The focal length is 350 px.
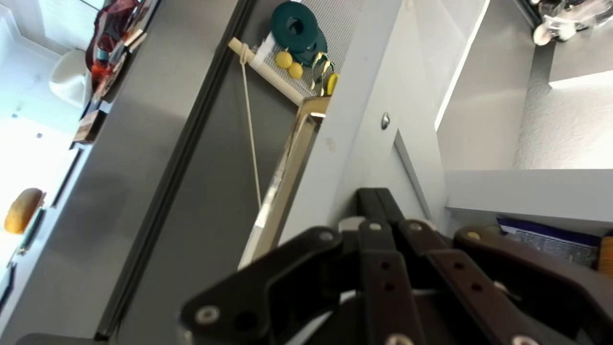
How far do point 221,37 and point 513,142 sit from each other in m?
0.640

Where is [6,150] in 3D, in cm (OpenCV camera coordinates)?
(-92.7, -6.9, 107.8)

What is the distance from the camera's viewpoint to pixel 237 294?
9.2 cm

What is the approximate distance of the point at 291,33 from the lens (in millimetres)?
400

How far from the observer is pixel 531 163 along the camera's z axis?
73.8 centimetres

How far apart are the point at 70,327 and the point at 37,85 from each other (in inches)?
45.29

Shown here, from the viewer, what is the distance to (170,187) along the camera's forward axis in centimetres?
35.5

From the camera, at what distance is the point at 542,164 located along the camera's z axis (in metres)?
0.722

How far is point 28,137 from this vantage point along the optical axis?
3.647 feet

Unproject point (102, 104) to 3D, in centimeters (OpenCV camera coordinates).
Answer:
(-20.4, -6.8, 34.7)

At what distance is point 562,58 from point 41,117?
1.471 m

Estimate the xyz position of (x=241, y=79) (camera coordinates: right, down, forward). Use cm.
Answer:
(-7.6, -10.4, 39.0)

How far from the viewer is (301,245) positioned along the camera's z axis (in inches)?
4.49

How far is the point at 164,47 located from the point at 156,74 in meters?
0.030

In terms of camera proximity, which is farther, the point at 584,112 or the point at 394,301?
the point at 584,112

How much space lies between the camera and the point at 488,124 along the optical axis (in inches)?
26.51

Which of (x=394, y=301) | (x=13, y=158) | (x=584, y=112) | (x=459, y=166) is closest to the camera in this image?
(x=394, y=301)

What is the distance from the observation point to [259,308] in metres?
0.089

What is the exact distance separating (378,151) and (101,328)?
1.047 ft

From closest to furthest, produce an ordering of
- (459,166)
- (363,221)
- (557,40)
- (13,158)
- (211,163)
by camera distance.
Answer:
(363,221), (211,163), (459,166), (557,40), (13,158)

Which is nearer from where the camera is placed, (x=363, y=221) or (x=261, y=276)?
(x=261, y=276)

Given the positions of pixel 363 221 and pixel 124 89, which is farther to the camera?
pixel 124 89

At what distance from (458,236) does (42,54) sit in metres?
1.448
